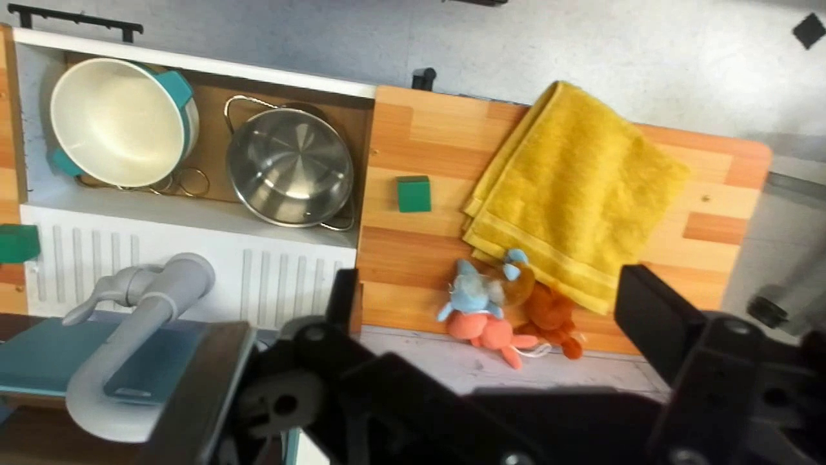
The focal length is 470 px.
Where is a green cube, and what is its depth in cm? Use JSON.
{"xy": [414, 195], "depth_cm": 45.2}
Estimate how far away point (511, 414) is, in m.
0.083
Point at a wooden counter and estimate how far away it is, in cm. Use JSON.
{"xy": [413, 258], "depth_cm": 48.5}
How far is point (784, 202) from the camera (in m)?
1.063
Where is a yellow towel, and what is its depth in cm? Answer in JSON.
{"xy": [575, 194], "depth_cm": 45.2}
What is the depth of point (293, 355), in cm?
10.6
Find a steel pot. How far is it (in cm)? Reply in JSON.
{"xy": [290, 165], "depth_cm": 51.3}
